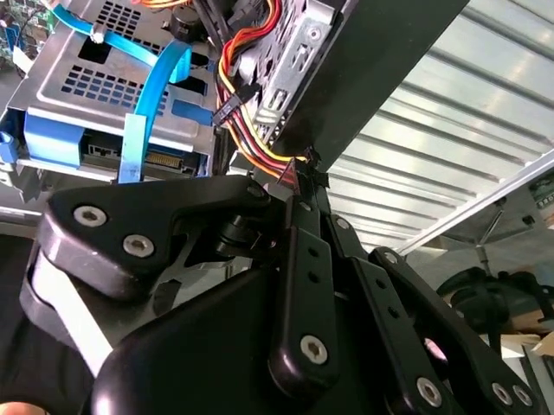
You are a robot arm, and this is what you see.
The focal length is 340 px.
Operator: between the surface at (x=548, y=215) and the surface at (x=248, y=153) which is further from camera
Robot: the surface at (x=548, y=215)
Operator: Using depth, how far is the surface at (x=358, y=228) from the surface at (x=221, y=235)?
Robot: 52.4cm
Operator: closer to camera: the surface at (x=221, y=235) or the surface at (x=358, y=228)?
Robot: the surface at (x=221, y=235)
